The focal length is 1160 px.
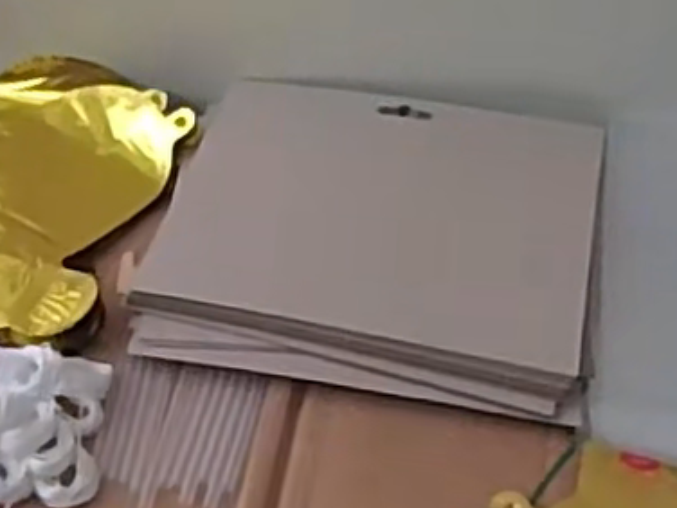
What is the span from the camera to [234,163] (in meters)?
0.595

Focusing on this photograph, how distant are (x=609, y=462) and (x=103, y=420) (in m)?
0.206

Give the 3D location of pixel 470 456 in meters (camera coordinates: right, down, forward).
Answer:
(0.052, 0.082, 0.486)

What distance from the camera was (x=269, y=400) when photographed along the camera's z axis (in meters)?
0.504

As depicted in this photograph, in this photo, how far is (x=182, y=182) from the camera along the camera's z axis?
1.931 ft

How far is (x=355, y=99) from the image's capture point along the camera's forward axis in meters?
0.626

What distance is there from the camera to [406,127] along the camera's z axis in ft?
2.000

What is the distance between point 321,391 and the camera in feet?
1.668

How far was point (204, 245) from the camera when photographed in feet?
1.836

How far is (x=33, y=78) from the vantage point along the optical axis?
65.6 cm

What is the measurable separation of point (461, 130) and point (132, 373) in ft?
0.704

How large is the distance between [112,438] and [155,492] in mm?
31

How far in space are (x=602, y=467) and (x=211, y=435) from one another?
157 mm

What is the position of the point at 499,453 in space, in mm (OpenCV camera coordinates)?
(63, 80, 487)

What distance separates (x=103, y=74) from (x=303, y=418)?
0.254 m

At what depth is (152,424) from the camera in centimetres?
48.9

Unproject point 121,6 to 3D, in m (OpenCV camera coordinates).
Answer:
(-0.136, -0.155, 0.711)

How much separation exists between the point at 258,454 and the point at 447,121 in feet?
0.708
